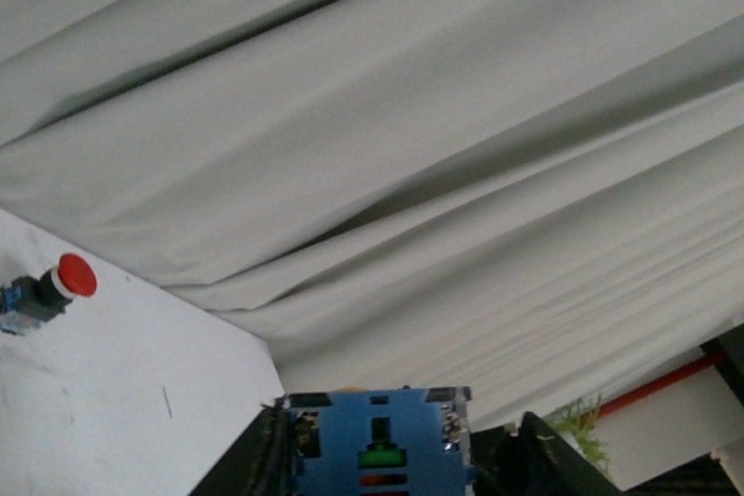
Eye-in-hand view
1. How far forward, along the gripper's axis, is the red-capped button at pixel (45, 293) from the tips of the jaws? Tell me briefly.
Around 30.8 cm forward.
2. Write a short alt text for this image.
Tilted gripper view of a pale curtain and white table
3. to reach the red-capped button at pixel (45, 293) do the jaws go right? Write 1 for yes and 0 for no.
0
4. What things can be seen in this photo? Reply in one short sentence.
A pale draped curtain, a white surface with a red-topped button, a blue gripper part, a green plant and a red bar are in view.
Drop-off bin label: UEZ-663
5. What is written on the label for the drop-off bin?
UEZ-663
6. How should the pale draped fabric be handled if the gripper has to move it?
Pinch a fold and pull gently
